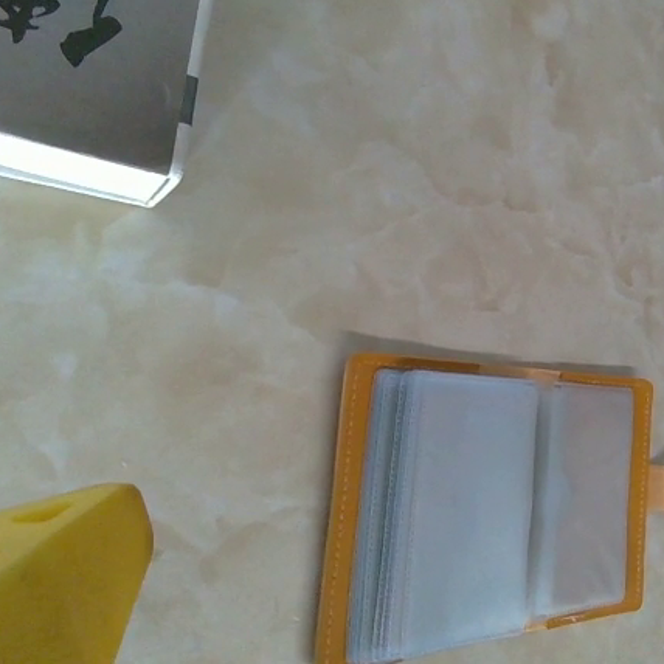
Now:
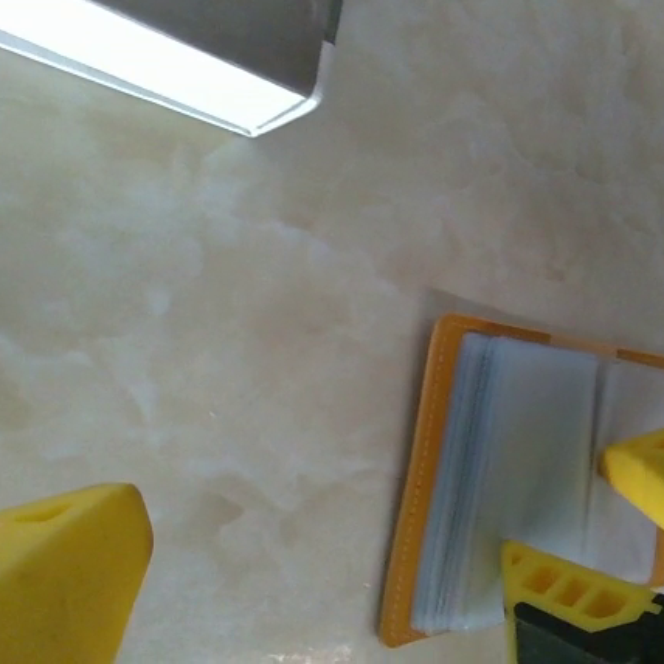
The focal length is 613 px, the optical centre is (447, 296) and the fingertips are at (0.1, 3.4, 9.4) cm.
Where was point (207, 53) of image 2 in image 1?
[60, 149]
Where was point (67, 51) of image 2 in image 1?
out of view
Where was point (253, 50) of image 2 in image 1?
[106, 140]
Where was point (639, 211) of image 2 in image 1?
[580, 235]
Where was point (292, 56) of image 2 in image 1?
[147, 141]
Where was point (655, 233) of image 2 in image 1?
[600, 254]
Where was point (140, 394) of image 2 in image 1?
[51, 451]
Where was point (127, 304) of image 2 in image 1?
[35, 370]
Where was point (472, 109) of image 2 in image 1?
[382, 156]
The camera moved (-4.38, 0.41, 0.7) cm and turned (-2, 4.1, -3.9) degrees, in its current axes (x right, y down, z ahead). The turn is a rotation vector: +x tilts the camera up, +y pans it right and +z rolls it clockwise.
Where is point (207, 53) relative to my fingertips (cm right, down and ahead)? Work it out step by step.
In image 1: (60, 149)
Lens distortion: small
Without the rotation = (60, 149) rotated by (2, -4.1, 3.9) degrees = (4, 89)
Shift in x = 4 − 207 = -203 px
Pixels from centre = 4 − 447 = -443 px
Depth = (focal length × move right − pixels from centre × move ahead) / shift = (613 × (-4.38) − (-443) × 0.7) / (-203) = (-2684.94 − (-310.1)) / (-203) = -2374.84 / (-203) = 11.7 cm
Right of the camera = (x − centre x) × depth / focal length = (207 − 447) × 11.7 / 613 = -4.6 cm
Down from the camera = (y − centre y) × depth / focal length = (53 − 296) × 11.7 / 613 = -4.6 cm
Offset = (right, down, depth) − fingertips = (-4.6, -4.6, 11.7) − (0.1, 3.4, 9.4) = (-4.7, -8.0, 2.3) cm
Between the fingers? no
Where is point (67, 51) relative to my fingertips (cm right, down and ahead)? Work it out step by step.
In image 1: out of view, so can't triangulate
Depth by eye ≈ 12.3 cm
Right of the camera = (x − centre x) × depth / focal length = (67 − 447) × 12.3 / 613 = -7.6 cm
Down from the camera = (y − centre y) × depth / focal length = (51 − 296) × 12.3 / 613 = -4.9 cm
Offset = (right, down, depth) − fingertips = (-7.6, -4.9, 12.3) − (0.1, 3.4, 9.4) = (-7.7, -8.3, 2.9) cm
Between the fingers? no
